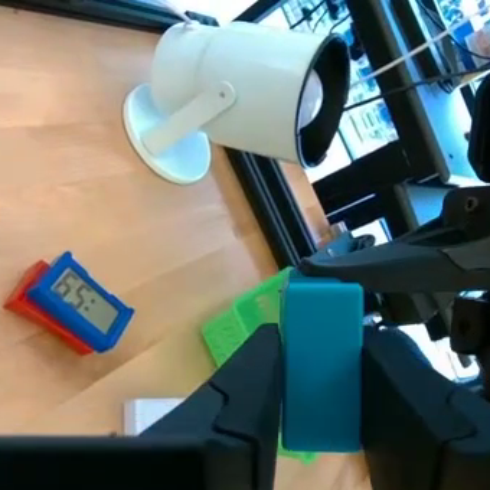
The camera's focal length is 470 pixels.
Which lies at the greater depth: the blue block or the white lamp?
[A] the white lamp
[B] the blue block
[A] the white lamp
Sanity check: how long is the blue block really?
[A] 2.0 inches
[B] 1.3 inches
[B] 1.3 inches
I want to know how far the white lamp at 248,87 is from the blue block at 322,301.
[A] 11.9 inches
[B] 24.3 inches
[A] 11.9 inches
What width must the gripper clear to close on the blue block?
0.6 inches.
